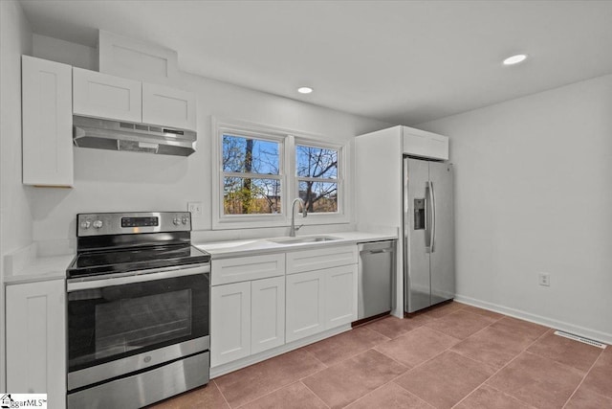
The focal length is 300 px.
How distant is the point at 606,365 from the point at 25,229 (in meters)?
4.19

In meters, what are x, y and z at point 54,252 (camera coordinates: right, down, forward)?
(-1.73, 0.33, 2.05)

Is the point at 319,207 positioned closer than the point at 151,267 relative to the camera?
No

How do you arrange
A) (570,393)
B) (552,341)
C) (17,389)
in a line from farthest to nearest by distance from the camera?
(552,341), (570,393), (17,389)

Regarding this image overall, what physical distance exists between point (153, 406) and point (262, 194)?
1.97 m

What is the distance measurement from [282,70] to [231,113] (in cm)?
65

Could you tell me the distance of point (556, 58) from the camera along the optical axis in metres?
2.39

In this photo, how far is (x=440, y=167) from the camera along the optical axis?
361 cm

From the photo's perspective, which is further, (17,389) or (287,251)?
(287,251)

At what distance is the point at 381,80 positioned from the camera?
112 inches

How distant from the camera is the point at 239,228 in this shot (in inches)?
114

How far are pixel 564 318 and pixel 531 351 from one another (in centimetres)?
77

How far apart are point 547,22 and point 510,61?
1.75 ft

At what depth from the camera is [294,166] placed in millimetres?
3342

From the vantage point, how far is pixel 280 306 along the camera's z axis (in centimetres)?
245

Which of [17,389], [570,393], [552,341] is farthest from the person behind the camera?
[552,341]

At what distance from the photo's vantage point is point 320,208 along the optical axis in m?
3.69

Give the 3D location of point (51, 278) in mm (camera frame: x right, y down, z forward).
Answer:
(-1331, 385, 1562)

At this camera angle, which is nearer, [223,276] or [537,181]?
[223,276]

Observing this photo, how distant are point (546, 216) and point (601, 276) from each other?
0.66 meters

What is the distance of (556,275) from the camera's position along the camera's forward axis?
2996 mm

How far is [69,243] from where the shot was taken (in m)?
2.10

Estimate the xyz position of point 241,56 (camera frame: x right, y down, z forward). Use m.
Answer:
(-0.51, -1.17, 2.37)
